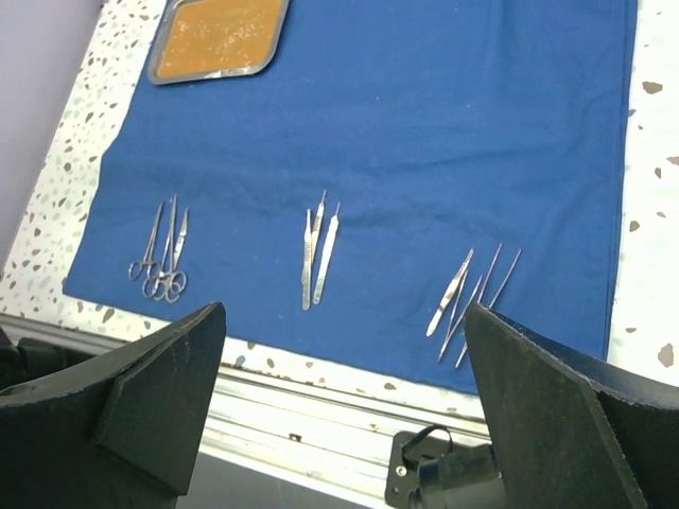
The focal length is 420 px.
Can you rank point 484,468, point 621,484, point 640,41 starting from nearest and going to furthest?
point 621,484, point 484,468, point 640,41

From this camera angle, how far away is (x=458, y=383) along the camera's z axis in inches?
16.23

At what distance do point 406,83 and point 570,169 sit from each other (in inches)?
9.00

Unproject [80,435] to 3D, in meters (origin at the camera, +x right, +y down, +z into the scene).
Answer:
(-0.045, 0.029, 0.069)

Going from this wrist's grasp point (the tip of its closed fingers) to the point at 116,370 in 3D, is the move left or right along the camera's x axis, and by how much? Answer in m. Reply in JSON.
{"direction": "left", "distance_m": 0.046}

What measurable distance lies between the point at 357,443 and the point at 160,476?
0.372m

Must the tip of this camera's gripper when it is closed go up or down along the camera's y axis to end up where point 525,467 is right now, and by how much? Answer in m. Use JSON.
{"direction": "down", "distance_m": 0.031}

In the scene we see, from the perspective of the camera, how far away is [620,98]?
0.433m

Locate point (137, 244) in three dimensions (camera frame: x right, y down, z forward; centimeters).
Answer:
(-31.6, -2.5, 62.3)

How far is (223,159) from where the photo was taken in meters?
0.601

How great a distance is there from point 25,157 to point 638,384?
39.96 inches

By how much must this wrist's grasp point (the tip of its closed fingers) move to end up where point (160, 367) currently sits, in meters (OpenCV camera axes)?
(-0.043, 0.007, -0.051)

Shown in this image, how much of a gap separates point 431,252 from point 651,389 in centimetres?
39.1

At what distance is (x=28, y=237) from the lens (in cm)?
73.4

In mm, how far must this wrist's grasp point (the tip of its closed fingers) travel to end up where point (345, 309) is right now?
332

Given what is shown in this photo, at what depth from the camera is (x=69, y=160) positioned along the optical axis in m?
0.750

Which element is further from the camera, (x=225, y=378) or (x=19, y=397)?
(x=225, y=378)

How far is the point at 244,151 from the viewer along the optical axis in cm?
59.3

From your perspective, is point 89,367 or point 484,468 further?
point 484,468

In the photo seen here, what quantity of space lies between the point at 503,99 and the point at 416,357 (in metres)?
0.312

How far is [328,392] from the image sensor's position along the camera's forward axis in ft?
1.523

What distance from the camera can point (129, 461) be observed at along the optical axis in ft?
0.277

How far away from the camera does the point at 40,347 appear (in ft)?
1.876

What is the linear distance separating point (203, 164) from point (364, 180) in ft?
0.846

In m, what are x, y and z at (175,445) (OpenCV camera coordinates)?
(-0.044, 0.047, 0.106)

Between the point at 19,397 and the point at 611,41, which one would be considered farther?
the point at 611,41

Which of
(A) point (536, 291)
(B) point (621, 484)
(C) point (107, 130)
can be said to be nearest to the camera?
(B) point (621, 484)
